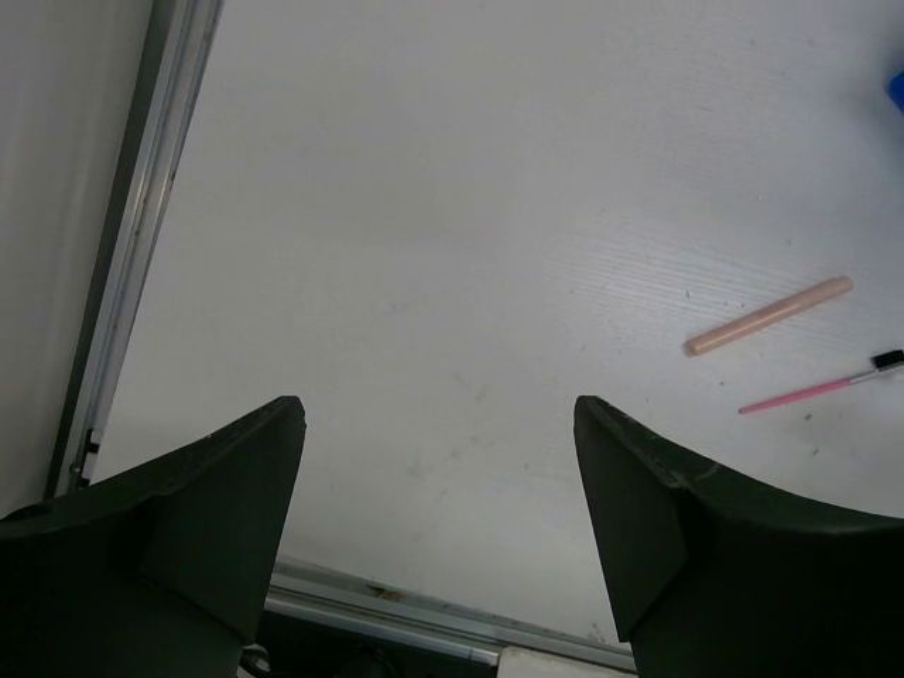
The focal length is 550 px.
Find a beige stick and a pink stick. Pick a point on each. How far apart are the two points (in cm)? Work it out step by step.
Beige stick: pixel (834, 288), depth: about 42.1 cm
Pink stick: pixel (805, 394), depth: about 41.7 cm
Difference across the image: about 8.5 cm
Depth difference = 42.1 - 41.7 = 0.4 cm
Straight-line distance = sqrt(difference across the image^2 + depth difference^2) = sqrt(8.5^2 + 0.4^2) = 8.5 cm
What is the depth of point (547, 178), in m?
0.431
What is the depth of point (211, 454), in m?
0.100
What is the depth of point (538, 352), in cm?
42.6
